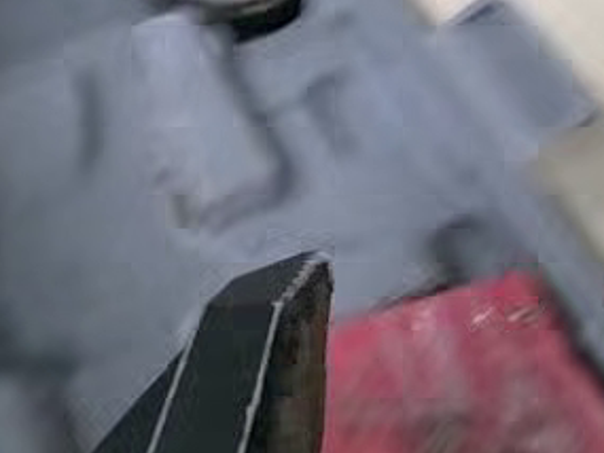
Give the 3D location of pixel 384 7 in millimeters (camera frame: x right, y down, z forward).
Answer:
(21, -54, 205)

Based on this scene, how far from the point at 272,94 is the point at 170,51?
0.03m

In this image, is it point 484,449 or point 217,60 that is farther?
point 217,60

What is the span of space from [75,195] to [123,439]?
0.452 ft

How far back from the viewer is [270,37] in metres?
0.21

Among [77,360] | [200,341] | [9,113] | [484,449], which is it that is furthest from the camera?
[9,113]

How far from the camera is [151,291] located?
183mm

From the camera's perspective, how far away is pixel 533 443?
14.2cm

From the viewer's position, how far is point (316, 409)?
0.10 metres

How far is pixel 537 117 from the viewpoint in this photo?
17.7 centimetres

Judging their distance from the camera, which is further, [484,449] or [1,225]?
[1,225]

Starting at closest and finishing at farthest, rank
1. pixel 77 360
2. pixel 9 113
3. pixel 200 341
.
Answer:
pixel 200 341 → pixel 77 360 → pixel 9 113

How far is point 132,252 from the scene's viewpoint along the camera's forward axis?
0.19 meters

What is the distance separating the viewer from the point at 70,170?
0.659 ft

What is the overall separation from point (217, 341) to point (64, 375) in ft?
0.36

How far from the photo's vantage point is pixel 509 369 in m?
0.15

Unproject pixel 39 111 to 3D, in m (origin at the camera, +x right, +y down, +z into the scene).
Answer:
(-0.063, -0.028, 0.212)

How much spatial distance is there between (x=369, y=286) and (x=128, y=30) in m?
0.10

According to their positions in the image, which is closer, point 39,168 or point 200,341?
point 200,341

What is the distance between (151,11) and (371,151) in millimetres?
70

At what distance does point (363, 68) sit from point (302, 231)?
49mm

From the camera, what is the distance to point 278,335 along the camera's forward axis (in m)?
0.07

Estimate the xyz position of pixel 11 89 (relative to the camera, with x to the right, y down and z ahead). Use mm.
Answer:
(-71, -34, 215)
